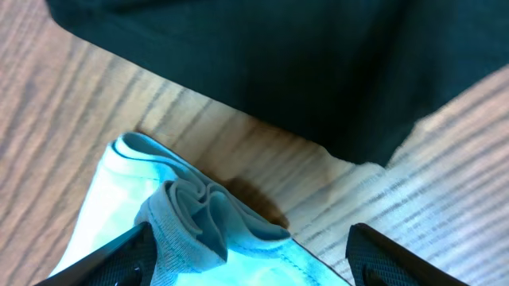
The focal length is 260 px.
How far should the hand move laterally to line up with the cloth @ <223, 247>?
1.1 centimetres to the left
From the camera, how far is the cloth @ <223, 247>?
Around 9.9 centimetres
How far is the cloth @ <223, 247> displaced vertically from the end effector's aim, in the end effector frame?
0.7 centimetres down
